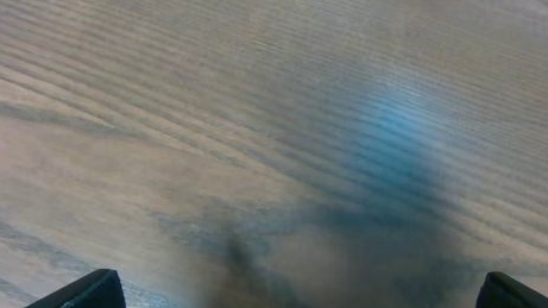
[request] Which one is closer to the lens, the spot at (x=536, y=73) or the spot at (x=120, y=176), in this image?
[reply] the spot at (x=120, y=176)
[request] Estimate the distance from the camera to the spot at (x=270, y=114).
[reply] 21.7 cm
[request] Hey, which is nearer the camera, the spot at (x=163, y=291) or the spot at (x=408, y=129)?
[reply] the spot at (x=163, y=291)
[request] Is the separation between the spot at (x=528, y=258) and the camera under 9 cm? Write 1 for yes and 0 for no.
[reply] 0
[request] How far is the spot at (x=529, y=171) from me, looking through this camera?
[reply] 21.0 cm
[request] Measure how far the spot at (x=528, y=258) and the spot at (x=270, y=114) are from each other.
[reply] 15.5 cm
